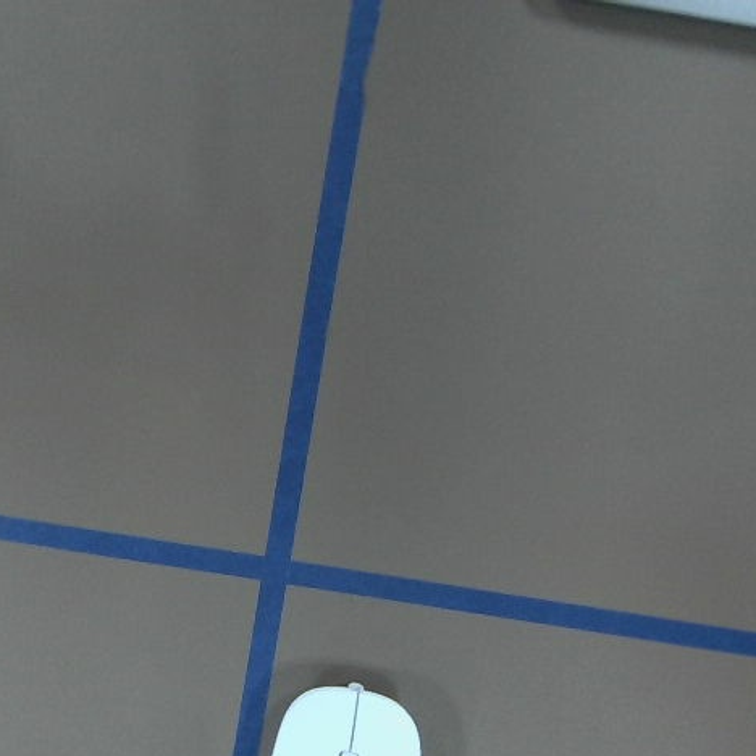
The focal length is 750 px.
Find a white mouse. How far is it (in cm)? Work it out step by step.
Location: (340, 730)
Edge pixels: (280, 729), (415, 729)
Apparent size = 415 - 280 = 135 px
Actual size ≈ 5.1 cm
Distance = focal length · actual size / apparent size = 750 · 5.1 / 135 = 28.3 cm
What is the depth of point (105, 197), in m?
0.270
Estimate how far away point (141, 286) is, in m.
0.275
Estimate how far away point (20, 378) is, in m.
0.282
